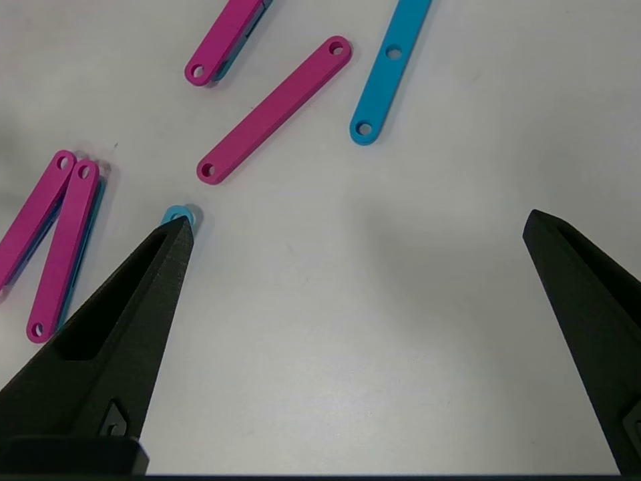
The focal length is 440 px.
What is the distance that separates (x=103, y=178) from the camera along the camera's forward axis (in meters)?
0.309

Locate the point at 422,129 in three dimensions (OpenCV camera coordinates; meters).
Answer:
(0.061, -0.066, 0.260)

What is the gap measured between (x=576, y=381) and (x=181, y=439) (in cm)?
23.0

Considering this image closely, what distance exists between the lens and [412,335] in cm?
24.4

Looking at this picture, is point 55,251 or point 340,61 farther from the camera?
point 55,251

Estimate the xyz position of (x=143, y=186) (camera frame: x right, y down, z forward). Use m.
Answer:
(-0.122, -0.037, 0.301)

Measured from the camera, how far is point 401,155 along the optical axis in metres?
0.261

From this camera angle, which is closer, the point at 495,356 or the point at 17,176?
the point at 495,356

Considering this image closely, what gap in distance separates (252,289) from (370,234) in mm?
81

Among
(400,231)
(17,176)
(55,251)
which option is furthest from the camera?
(17,176)

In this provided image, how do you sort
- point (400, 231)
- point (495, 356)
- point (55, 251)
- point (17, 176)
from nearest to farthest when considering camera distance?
point (495, 356), point (400, 231), point (55, 251), point (17, 176)

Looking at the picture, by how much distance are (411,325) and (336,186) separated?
0.094 metres

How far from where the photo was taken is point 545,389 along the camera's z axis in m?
0.225

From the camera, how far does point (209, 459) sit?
26.2cm

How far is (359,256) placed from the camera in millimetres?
258

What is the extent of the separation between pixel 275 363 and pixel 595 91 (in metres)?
0.241

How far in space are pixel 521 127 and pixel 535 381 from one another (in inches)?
5.52

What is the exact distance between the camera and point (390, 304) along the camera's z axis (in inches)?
9.84

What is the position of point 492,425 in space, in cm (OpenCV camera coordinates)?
(9.2, 9.8, 22.8)

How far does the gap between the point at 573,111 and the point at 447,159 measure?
0.074m

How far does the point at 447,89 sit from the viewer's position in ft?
0.854

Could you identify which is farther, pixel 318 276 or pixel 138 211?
pixel 138 211

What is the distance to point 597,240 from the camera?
229mm
